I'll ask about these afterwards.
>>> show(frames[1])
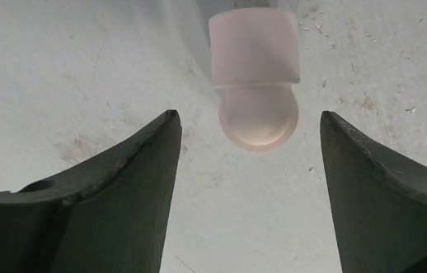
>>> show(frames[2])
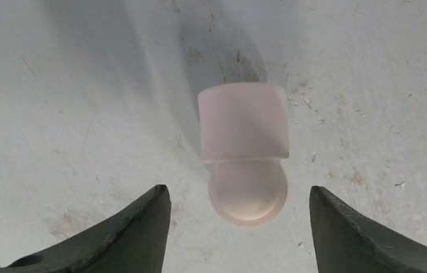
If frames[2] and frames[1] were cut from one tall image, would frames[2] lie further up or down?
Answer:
Up
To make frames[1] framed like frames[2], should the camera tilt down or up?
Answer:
Up
